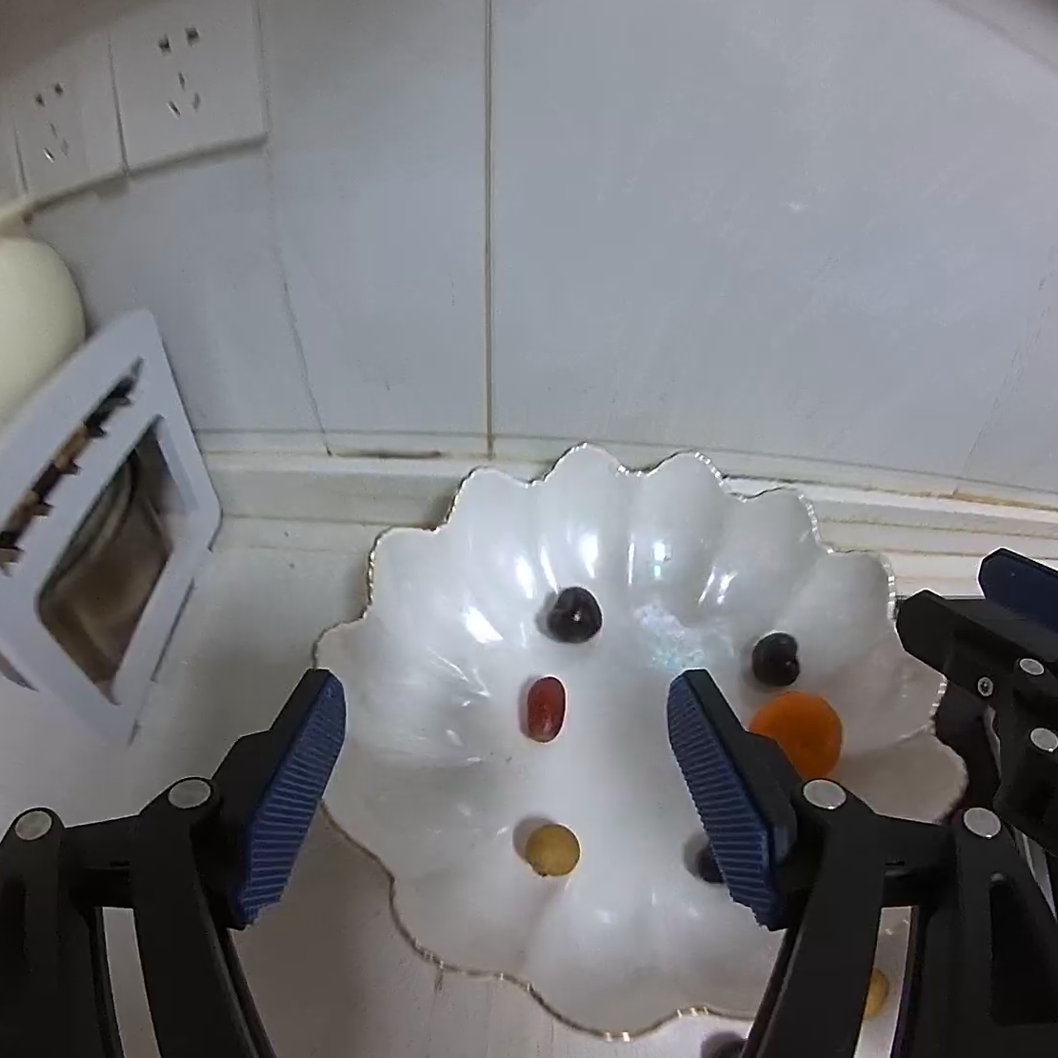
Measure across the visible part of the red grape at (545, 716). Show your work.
True size ≈ 3.1 cm
Opposite edges: (545, 676), (545, 742)
Size in pixels = 742 - 676 = 66 px
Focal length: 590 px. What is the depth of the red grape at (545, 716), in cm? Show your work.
Distance from the camera = focal length * true size / size in pixels = 590 * 3.1 / 66 = 27.7 cm
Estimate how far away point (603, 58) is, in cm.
19.2
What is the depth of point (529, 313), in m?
0.29
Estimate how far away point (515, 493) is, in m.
0.31
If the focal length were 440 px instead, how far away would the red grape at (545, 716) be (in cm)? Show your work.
Distance from the camera = focal length * true size / size in pixels = 440 * 3.1 / 66 = 20.7 cm
